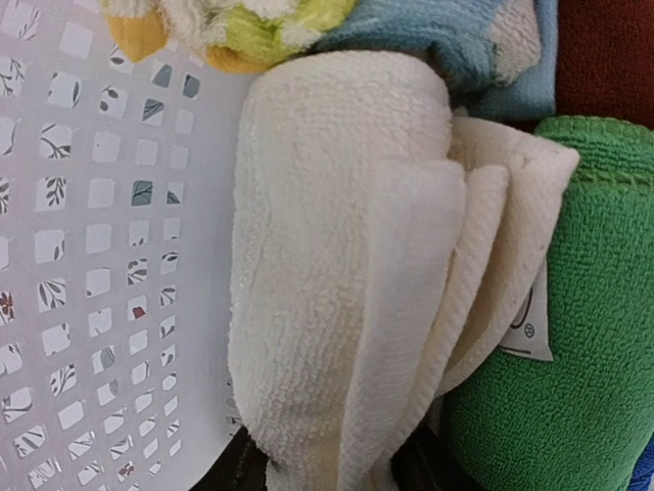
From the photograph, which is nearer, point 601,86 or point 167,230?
point 601,86

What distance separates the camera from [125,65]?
61mm

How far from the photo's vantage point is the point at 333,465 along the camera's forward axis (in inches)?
2.48

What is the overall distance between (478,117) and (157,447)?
0.458 feet

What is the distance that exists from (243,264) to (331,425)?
35 millimetres

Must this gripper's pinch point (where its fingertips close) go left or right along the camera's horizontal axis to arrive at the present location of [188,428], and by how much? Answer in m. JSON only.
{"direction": "left", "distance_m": 0.055}

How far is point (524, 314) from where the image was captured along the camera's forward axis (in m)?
0.06

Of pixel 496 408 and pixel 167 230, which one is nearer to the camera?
pixel 496 408

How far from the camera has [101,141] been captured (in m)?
0.06

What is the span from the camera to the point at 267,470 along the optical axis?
6.8 cm

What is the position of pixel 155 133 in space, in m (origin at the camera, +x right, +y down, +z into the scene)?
(-0.044, -0.028, 0.077)

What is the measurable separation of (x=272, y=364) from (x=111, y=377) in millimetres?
50

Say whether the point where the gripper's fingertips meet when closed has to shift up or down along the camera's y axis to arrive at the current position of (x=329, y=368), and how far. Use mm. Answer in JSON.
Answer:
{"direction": "up", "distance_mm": 31}

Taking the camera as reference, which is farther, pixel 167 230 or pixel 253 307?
pixel 167 230

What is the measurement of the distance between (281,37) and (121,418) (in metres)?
0.10

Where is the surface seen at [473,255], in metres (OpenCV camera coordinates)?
(0.023, 0.002, 0.053)

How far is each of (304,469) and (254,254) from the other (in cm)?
4.7

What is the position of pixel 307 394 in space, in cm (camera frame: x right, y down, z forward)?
(-0.4, 2.7, 5.9)

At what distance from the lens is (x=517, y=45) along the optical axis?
0.178ft

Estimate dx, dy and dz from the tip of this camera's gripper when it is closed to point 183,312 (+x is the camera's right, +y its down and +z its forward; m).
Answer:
(-0.048, -0.030, 0.011)

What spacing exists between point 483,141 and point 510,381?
4.9 cm

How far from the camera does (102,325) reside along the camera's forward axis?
0.07 meters

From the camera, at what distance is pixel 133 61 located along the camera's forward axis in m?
0.06

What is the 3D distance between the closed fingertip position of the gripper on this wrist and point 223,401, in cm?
6.7

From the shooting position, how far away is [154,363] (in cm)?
9.2
